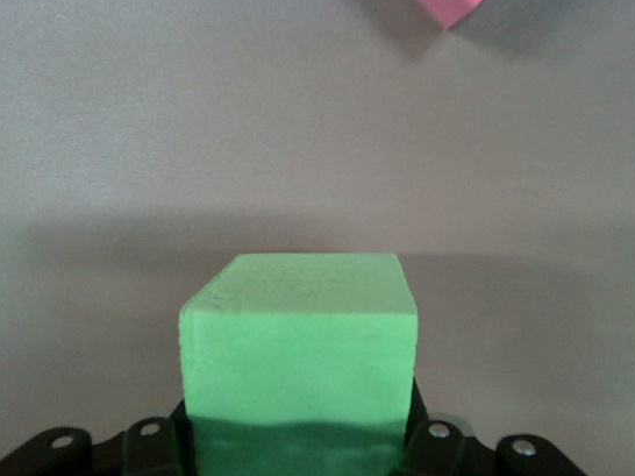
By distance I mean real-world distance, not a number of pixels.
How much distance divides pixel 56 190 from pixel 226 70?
0.379 ft

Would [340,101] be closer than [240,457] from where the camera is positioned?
No

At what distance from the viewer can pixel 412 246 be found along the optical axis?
23.5cm

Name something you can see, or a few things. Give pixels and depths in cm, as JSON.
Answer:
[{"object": "green block", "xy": [298, 341], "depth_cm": 10.4}]

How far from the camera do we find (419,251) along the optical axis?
0.235 metres

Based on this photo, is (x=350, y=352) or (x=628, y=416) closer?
(x=350, y=352)

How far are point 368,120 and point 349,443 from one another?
155 millimetres

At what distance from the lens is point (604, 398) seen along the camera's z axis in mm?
248

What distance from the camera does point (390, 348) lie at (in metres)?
0.104

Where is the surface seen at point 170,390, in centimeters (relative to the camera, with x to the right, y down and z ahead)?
(-8.9, 9.2, 27.8)

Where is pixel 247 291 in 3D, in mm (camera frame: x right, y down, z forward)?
(-18, 14, 119)

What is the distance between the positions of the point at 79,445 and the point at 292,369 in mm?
53

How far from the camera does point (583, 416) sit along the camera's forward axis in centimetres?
25.3

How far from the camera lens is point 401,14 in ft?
0.668

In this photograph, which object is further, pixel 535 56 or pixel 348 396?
pixel 535 56

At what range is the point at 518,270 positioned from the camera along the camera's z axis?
23.2cm

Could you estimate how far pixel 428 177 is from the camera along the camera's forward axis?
0.733 feet

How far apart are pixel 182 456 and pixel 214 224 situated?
144 millimetres
